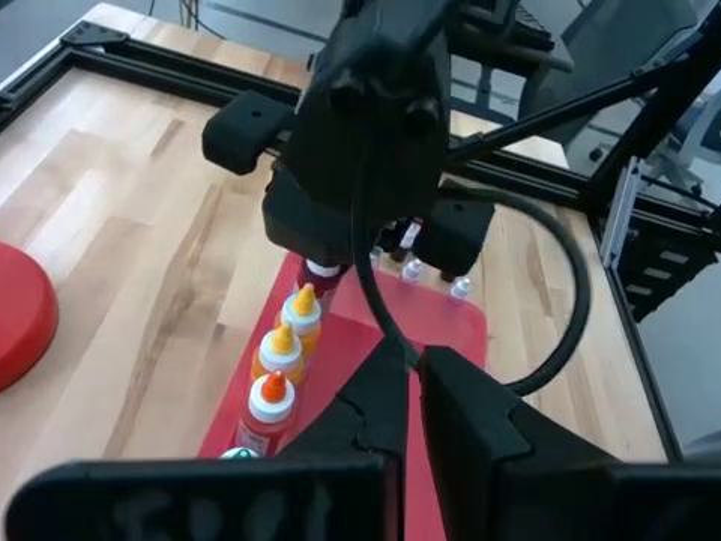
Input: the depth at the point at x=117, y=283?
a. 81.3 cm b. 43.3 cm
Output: b
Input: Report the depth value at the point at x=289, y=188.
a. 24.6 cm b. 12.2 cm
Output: a
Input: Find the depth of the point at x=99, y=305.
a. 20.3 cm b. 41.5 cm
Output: b
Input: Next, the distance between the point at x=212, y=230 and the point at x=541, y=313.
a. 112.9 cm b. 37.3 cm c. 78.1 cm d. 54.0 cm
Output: b
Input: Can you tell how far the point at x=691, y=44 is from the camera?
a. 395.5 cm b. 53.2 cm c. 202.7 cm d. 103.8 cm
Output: b
